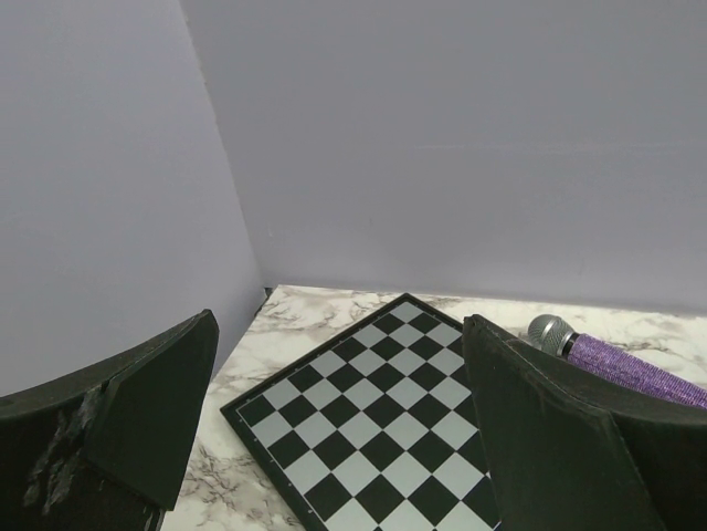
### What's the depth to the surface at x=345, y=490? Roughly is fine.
Somewhere near 16 in.

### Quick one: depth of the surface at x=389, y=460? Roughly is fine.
17 in.

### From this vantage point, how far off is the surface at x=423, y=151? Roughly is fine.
It's 23 in away.

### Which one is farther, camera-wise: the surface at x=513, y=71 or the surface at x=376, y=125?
The farther one is the surface at x=376, y=125.

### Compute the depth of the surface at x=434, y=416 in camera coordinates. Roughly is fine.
Roughly 19 in.

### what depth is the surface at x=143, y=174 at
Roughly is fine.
Roughly 19 in from the viewpoint.

